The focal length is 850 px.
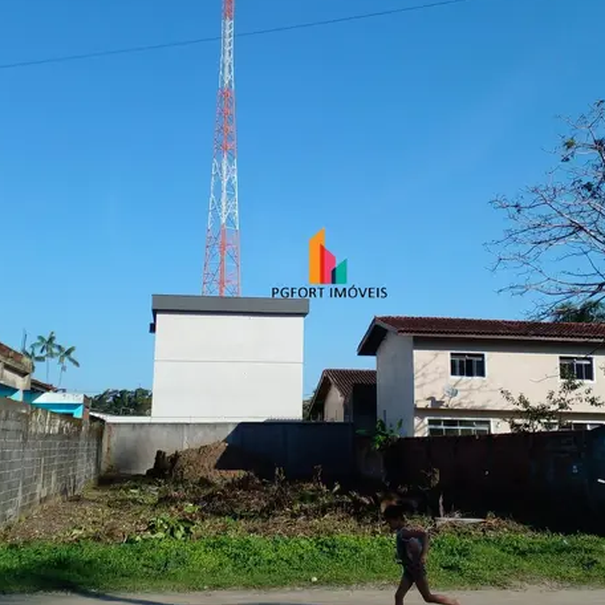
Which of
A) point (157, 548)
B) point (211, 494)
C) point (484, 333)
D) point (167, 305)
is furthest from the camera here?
point (167, 305)

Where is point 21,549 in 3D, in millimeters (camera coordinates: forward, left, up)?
(11843, 3808, -3355)

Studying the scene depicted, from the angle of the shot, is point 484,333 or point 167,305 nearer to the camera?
point 484,333

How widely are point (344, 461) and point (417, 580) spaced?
25951 millimetres

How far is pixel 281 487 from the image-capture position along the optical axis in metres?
20.5

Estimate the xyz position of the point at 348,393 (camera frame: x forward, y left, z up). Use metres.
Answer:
(41.04, -2.21, -4.36)

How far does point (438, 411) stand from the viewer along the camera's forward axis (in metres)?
30.5

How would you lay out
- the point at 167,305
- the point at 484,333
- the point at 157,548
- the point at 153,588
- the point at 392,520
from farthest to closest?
1. the point at 167,305
2. the point at 484,333
3. the point at 157,548
4. the point at 153,588
5. the point at 392,520

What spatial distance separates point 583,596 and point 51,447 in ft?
43.5

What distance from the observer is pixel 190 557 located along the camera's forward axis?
11226 millimetres

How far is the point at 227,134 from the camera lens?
36693mm

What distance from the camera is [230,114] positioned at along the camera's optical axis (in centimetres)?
3677

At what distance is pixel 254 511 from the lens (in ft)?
54.9

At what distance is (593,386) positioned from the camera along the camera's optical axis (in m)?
31.2

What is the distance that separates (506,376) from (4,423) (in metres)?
20.5

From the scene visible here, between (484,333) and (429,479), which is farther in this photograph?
(484,333)

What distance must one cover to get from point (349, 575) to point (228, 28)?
2936 centimetres

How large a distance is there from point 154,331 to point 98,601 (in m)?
33.3

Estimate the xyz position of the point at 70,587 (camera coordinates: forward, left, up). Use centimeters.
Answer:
(985, 261, -321)

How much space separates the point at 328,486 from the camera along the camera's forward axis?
82.5 feet

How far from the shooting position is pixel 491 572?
34.9 ft

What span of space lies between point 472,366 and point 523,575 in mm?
20753

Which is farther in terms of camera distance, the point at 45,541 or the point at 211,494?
the point at 211,494
